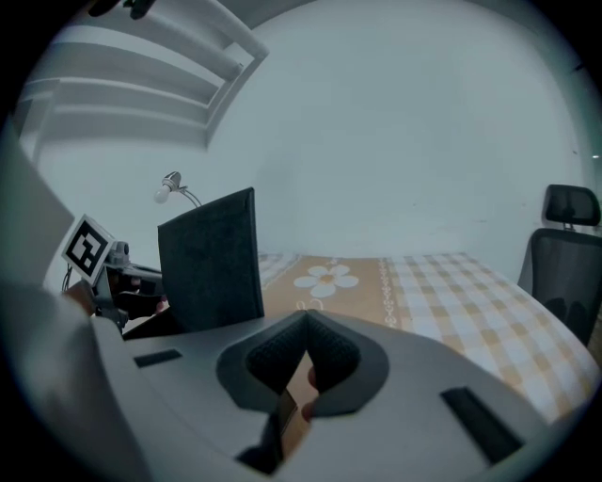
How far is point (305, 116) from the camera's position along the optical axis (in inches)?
17.95

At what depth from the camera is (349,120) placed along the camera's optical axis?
405 mm

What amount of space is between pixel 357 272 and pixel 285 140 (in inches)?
22.45

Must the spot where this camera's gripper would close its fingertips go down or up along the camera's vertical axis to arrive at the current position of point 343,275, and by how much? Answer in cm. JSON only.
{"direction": "down", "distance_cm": 4.8}

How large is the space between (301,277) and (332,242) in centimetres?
19.8

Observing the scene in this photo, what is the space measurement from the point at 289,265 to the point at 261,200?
33.0 centimetres

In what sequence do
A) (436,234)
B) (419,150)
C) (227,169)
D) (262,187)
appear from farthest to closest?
(227,169)
(262,187)
(436,234)
(419,150)

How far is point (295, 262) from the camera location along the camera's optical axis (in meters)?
0.549

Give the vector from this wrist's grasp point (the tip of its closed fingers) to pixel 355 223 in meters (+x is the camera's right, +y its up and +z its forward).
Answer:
(0.188, 0.112, 0.384)

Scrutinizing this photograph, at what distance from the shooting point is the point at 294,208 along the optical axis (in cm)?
56.9

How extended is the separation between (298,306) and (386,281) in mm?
224

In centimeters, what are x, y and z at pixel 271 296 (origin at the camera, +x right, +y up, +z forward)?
(-8.4, -14.1, 33.7)

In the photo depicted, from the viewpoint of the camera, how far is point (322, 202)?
520mm

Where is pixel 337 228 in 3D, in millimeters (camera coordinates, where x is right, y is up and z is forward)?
(121, 44, 521)

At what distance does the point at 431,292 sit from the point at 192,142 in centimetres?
124.8

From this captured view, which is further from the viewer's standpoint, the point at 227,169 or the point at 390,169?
the point at 227,169

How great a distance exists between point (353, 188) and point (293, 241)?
319mm

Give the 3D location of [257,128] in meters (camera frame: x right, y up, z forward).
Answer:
(-0.224, 0.525, 0.546)

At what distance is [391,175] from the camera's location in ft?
1.323

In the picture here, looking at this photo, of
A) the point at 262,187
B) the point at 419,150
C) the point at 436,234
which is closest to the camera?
the point at 419,150

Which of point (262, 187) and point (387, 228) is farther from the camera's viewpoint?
point (262, 187)

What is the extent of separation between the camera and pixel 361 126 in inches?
15.58

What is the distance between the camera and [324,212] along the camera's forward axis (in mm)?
525

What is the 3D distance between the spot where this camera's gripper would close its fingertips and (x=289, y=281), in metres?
0.312

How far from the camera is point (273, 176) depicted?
1.878 ft

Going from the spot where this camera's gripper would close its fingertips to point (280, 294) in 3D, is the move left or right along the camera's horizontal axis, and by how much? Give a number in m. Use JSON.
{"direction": "left", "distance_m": 0.054}

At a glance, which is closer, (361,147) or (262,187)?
(361,147)
